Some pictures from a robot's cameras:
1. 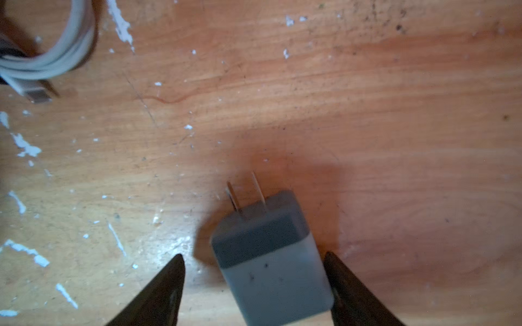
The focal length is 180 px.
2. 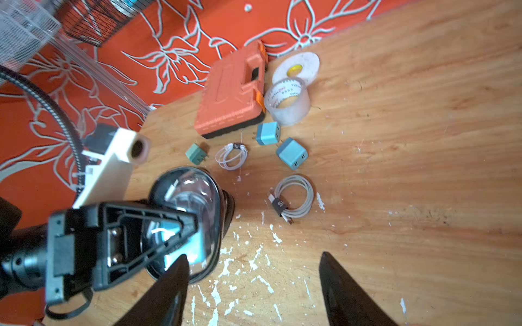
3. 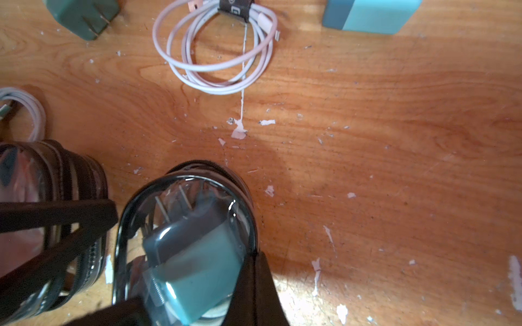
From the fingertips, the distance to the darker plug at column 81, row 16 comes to 209 millimetres.
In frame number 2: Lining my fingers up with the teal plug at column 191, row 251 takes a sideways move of 60 millimetres to the left.
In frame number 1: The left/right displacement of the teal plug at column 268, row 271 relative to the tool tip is 5 millimetres to the right.
